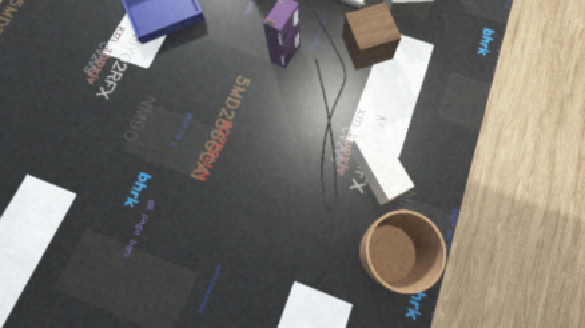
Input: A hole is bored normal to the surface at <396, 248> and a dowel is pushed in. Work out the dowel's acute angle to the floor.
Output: 90°
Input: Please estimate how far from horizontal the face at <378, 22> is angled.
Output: 0°
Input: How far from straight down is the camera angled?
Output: 14°
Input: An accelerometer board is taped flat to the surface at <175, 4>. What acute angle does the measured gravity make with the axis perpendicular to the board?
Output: 0°
